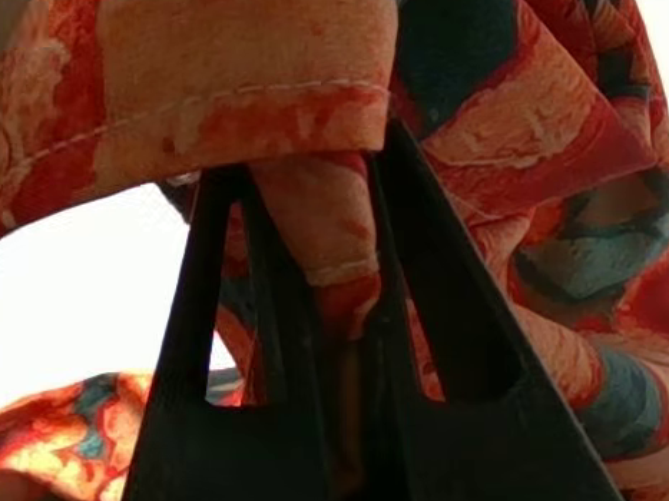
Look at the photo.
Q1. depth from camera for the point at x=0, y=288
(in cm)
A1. 66 centimeters or so.

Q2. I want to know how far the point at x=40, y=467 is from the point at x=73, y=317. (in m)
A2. ~0.12 meters

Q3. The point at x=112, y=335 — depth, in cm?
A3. That's 58 centimeters.

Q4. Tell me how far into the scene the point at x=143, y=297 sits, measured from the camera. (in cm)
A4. About 59 centimeters.

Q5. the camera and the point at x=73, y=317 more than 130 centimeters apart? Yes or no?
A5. no

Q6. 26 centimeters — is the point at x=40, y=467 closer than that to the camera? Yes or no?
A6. no

